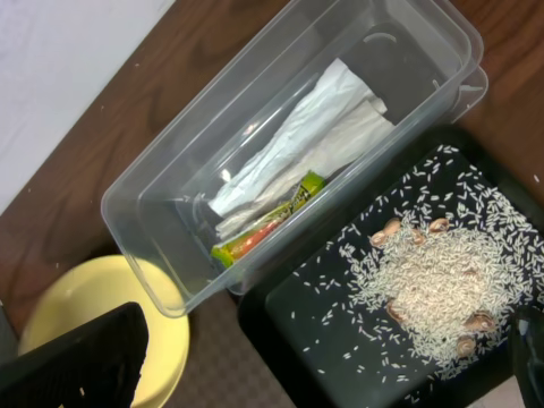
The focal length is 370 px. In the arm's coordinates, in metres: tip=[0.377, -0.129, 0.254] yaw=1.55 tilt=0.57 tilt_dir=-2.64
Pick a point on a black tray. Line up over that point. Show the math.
Black tray: pixel (342, 387)
Going straight down, the gripper lands at: (410, 256)
Offset right in the image ~ -0.066 m
Offset up in the image ~ -0.128 m
Image right, in the arm's axes = (cos(yaw), sin(yaw)) = (cos(1.55), sin(1.55)) = (0.021, 1.000)
Image up, in the arm's axes = (-sin(yaw), cos(yaw)) = (-1.000, 0.021)
Move = offset right * image right + offset up * image up = -0.066 * (0.021, 1.000) + (-0.128) * (-1.000, 0.021) = (0.127, -0.069) m
New position = tip + move = (0.377, -0.129) + (0.127, -0.069) = (0.504, -0.198) m
Distance to move = sqrt(0.127**2 + (-0.069)**2) = 0.145 m
Lined up already (within 0.02 m)? 0.145 >= 0.02, so no
